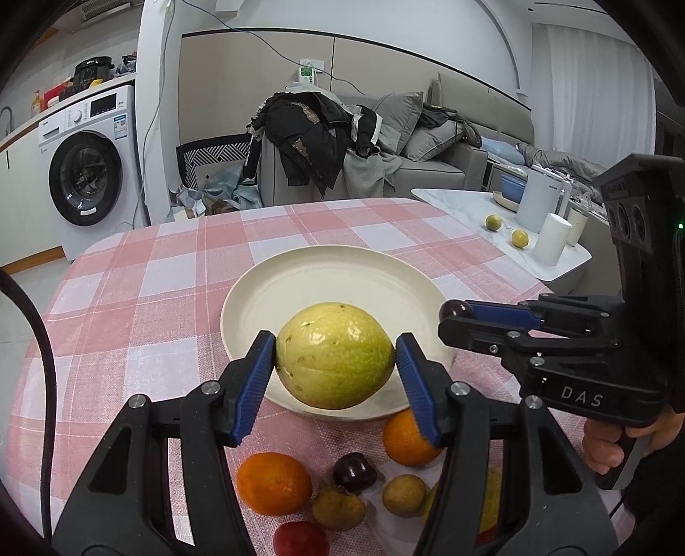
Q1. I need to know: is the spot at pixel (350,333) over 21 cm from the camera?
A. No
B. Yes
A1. A

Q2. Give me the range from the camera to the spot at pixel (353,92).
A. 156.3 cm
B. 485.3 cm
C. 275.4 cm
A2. A

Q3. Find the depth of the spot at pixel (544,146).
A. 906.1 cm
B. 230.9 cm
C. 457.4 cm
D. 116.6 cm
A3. B

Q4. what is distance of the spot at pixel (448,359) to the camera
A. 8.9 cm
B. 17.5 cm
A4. B

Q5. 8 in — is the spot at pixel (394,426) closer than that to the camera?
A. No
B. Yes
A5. B

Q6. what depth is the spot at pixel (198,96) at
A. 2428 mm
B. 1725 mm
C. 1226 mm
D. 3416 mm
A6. C

